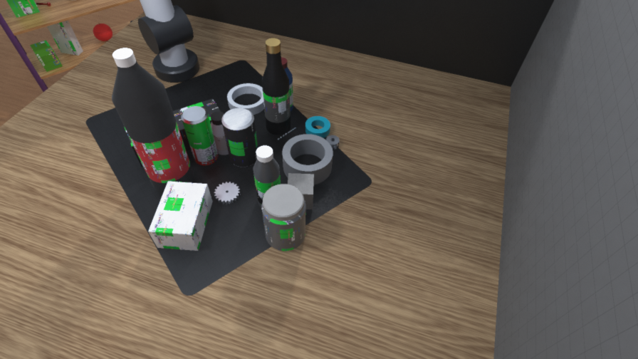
**The can seen at (x=200, y=135) from the gear seen at (x=333, y=141), distance?**
Approximately 30.5cm

**Could you check which is nearer to the camera, the gear seen at (x=333, y=141) or the point at (x=390, y=271)?**
The point at (x=390, y=271)

**how far is it the point at (x=153, y=40) to the point at (x=137, y=147)**
Approximately 38.1cm

**Could you estimate how far the can seen at (x=200, y=135) is from the camera?**
Approximately 81.4cm

**Can you measure the point at (x=610, y=130) to the point at (x=390, y=271)?**
Approximately 41.1cm

